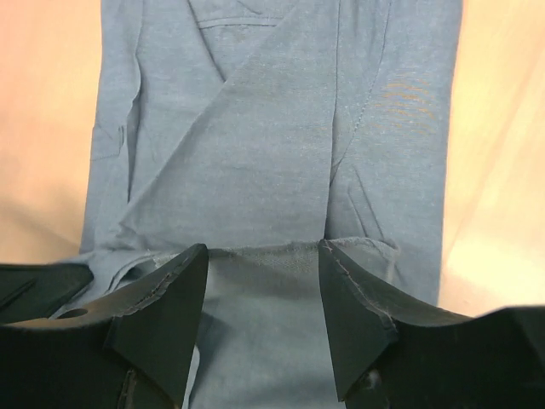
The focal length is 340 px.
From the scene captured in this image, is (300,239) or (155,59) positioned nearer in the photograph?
(300,239)

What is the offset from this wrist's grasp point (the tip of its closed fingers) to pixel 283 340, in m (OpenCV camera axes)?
(0.012, 0.069, 0.072)

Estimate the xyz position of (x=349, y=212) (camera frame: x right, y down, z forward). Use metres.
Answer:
(0.051, 0.004, 0.226)

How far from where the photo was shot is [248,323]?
22.9cm

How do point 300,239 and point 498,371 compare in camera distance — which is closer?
point 498,371

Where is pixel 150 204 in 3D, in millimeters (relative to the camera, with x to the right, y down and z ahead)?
(-95, -1, 257)

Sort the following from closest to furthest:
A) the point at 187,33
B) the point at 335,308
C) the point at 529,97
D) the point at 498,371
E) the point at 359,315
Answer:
the point at 498,371 → the point at 359,315 → the point at 335,308 → the point at 529,97 → the point at 187,33

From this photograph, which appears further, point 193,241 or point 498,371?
point 193,241

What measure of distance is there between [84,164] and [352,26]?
0.821ft

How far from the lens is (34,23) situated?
1.084ft

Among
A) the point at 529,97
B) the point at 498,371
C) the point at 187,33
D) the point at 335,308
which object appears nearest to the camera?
the point at 498,371

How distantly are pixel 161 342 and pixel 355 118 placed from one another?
193 millimetres

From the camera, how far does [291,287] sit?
0.720 ft

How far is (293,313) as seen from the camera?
22.2cm

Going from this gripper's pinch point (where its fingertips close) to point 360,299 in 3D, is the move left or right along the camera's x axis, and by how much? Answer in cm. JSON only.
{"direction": "right", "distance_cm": 2.7}

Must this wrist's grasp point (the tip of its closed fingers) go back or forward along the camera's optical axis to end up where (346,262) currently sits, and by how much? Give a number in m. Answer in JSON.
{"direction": "back", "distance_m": 0.036}

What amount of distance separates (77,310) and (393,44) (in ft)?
0.783

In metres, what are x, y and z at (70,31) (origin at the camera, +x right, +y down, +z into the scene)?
(-0.194, -0.167, 0.317)

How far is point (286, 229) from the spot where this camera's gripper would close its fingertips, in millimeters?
82

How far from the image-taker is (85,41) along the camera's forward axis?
31.1 centimetres

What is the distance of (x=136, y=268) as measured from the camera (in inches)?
9.35

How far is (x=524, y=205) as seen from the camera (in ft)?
0.667

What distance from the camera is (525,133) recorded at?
20.7cm

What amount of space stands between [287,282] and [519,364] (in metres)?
0.191

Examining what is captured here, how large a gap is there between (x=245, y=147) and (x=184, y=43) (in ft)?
0.343

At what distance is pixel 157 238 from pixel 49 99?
192mm

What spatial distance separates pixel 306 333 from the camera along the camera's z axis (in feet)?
0.717
